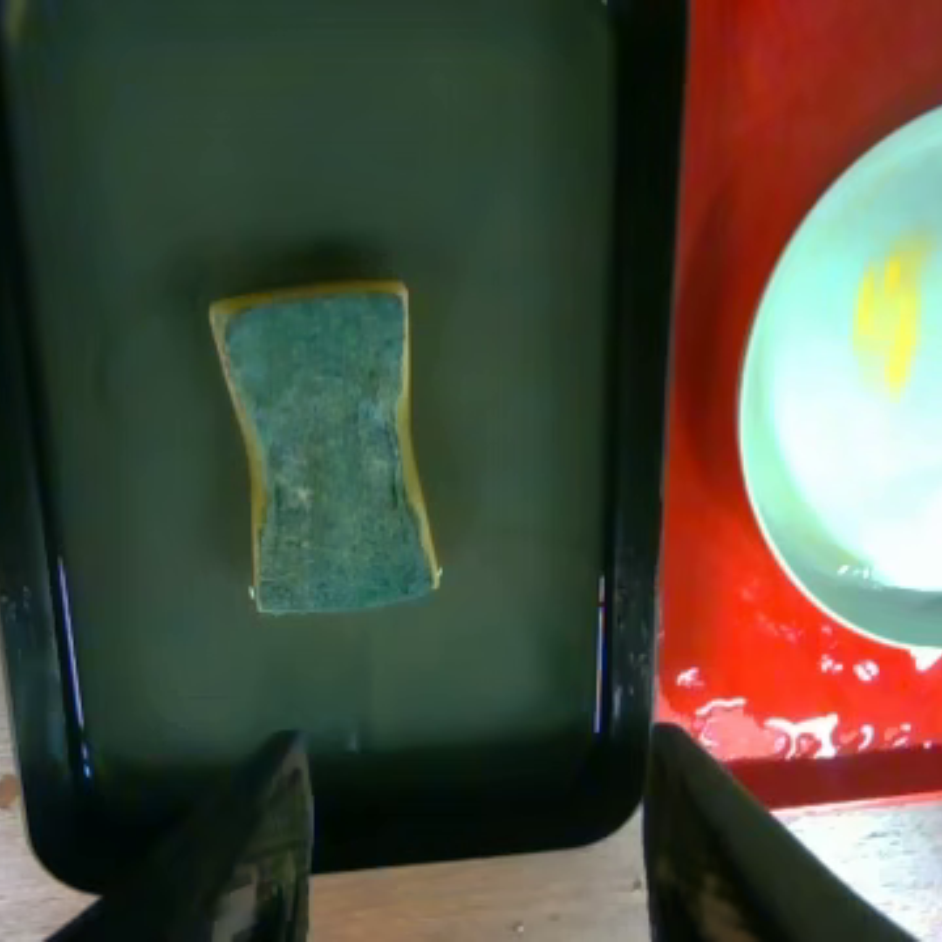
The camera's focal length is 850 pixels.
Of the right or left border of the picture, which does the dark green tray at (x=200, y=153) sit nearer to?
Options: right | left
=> left
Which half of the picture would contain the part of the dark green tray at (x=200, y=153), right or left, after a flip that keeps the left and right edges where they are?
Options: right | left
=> left
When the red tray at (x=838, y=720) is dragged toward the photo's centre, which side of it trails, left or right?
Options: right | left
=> right
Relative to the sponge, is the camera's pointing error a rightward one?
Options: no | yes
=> yes
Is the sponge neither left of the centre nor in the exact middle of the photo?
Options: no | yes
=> no
